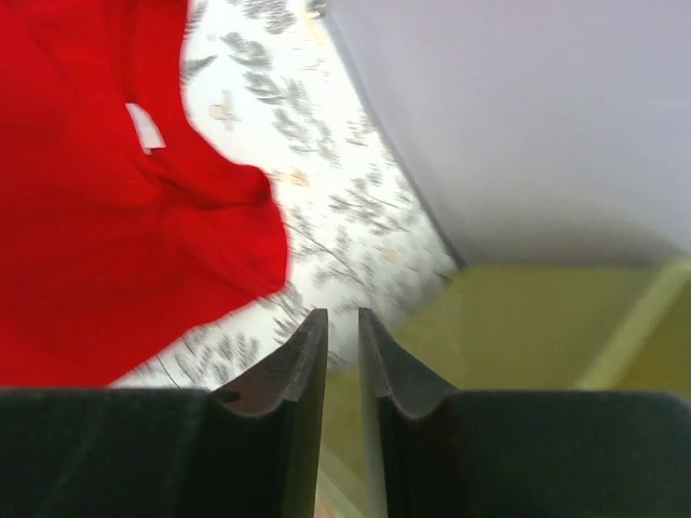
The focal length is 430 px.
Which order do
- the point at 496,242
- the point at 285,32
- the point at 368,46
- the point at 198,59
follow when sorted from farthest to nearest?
the point at 496,242
the point at 368,46
the point at 285,32
the point at 198,59

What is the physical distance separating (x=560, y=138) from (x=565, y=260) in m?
0.102

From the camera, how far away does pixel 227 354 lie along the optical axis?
0.859 feet

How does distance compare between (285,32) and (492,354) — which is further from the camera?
(285,32)

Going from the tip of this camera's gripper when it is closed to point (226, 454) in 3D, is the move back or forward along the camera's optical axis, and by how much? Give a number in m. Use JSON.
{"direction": "back", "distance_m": 0.109}

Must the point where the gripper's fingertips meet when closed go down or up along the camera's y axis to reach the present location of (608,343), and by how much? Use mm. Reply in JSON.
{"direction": "down", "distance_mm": 20}

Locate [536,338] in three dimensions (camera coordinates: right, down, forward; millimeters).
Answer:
(106, 42, 235)

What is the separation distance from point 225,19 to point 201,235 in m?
0.124

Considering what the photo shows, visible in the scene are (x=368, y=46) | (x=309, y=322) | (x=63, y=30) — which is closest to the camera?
(x=309, y=322)

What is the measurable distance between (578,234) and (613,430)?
0.290 metres

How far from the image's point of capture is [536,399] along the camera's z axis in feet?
0.112

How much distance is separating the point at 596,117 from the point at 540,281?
0.370ft

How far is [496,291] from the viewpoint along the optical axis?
303 mm

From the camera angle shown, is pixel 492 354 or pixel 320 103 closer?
pixel 492 354

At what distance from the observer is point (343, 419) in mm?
259

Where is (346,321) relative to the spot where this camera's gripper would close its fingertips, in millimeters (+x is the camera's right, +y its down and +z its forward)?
(1, 23, 162)

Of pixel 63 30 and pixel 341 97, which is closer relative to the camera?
pixel 63 30

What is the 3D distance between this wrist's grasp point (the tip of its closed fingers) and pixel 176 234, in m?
0.125

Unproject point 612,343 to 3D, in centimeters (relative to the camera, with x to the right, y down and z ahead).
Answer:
(12.9, 3.9, 20.3)

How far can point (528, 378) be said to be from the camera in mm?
210

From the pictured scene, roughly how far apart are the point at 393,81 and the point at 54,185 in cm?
21.5

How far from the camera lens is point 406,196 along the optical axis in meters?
0.331

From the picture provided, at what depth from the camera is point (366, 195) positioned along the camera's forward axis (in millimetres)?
309

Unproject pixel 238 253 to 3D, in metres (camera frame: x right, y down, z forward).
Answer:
(-0.063, -0.006, 0.247)

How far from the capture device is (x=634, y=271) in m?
0.248

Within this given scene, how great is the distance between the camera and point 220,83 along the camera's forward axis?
24.2 centimetres

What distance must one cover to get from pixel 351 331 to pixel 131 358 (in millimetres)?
149
